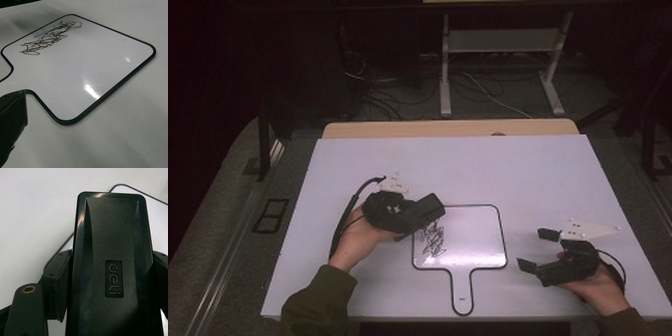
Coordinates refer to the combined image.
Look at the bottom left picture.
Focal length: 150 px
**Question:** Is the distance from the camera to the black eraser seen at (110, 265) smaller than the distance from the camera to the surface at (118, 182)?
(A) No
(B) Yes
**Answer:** B

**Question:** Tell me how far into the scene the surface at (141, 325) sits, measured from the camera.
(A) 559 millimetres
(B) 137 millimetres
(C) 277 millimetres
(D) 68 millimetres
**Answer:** D

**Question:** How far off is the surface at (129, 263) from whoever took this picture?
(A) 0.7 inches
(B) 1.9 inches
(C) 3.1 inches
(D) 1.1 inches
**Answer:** C

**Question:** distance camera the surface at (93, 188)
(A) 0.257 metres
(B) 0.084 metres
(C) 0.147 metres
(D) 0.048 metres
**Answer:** A

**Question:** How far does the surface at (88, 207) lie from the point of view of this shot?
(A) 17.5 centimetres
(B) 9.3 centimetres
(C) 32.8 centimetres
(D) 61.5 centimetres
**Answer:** B

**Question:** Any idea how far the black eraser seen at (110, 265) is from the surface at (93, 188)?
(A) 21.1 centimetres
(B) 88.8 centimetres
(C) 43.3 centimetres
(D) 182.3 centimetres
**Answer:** A

